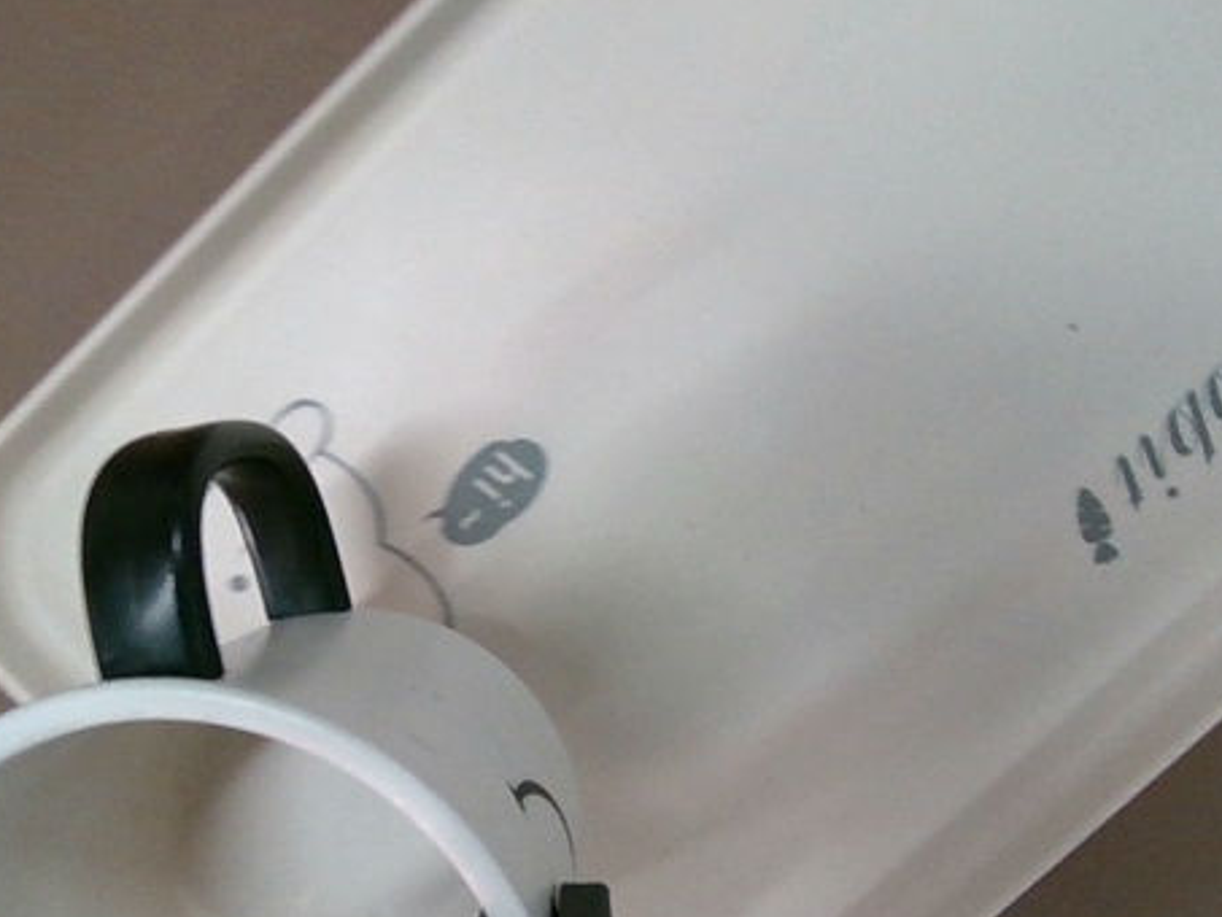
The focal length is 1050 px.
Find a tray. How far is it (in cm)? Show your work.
Location: (888, 335)
Edge pixels: (414, 11), (1118, 806)
Size in the image = √((1118 − 414)² + (806 − 11)²) = 1062 px
Real size ≈ 22.7 cm
Depth = focal length × real size / size in the image = 1050 × 22.7 / 1062 = 22.4 cm
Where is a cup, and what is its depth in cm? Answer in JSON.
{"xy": [265, 829], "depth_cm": 18.6}
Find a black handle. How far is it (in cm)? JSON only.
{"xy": [144, 586], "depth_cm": 12.7}
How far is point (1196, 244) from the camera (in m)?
0.221
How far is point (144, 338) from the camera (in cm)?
22.4
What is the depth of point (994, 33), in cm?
21.7
